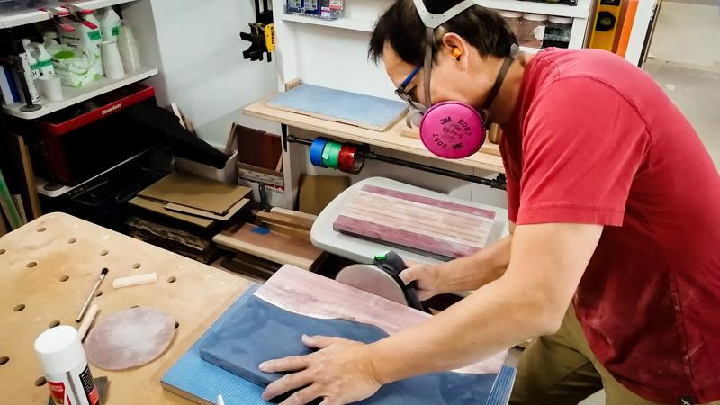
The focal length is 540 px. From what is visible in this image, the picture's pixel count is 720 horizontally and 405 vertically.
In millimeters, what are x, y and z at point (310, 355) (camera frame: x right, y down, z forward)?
(-80, 247, 873)

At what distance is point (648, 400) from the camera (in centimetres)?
98

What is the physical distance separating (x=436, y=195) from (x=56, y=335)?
1.54 meters

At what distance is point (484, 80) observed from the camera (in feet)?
3.10

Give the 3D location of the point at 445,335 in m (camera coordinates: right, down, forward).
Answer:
(0.13, 0.19, 0.80)

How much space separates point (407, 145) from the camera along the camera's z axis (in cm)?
187

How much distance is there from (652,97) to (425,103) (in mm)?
377

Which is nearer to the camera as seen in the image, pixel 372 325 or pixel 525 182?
pixel 525 182

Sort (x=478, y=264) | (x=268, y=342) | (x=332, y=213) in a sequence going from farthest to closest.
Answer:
(x=332, y=213) → (x=478, y=264) → (x=268, y=342)

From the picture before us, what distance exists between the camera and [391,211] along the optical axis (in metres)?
1.96

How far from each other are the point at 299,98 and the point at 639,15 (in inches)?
48.1

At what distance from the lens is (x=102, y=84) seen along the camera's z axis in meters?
2.46

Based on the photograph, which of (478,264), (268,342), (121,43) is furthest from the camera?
(121,43)

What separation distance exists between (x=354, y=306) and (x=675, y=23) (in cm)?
753

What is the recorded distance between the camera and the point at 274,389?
0.84 m

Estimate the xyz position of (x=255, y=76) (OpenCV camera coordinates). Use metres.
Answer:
(-0.49, -0.59, 2.51)

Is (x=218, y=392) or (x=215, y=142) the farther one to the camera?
(x=215, y=142)

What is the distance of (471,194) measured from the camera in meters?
2.25

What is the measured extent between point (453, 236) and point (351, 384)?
1055 mm

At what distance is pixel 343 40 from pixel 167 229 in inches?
47.5

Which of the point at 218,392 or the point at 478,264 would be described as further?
the point at 478,264

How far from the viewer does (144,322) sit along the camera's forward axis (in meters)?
1.02

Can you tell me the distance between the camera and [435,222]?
1.89 metres
